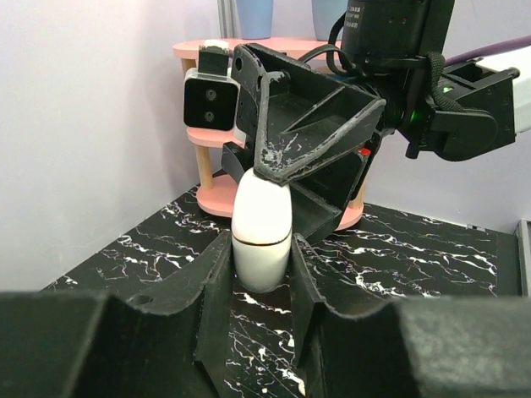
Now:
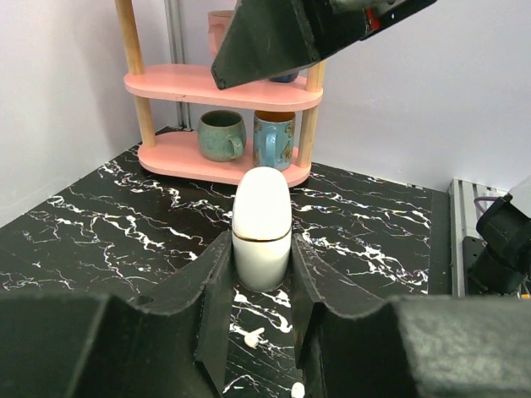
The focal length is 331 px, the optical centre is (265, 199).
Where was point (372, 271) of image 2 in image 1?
hidden
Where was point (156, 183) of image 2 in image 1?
[212, 224]
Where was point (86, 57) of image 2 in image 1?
[155, 111]
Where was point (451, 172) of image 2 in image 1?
[517, 212]
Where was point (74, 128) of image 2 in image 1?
[143, 174]
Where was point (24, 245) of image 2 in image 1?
[98, 281]
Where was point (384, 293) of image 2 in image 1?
hidden
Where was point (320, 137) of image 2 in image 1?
[372, 177]
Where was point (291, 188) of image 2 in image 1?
[344, 230]
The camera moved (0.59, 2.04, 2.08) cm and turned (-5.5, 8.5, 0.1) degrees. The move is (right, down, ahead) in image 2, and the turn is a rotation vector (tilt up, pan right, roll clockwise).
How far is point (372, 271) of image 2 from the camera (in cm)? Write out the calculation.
Match in image 1: hidden, so can't triangulate
Depth ~ 53.3 cm
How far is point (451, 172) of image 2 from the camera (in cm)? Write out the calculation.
Match in image 1: (517, 212)
Lens distortion: small
With the camera's turn undone = (517, 212) rotated by (5.5, -8.5, -0.1) degrees = (447, 180)
Disparity in y = 180 - 172 = 8 px, too small to triangulate
Depth ~ 76.3 cm
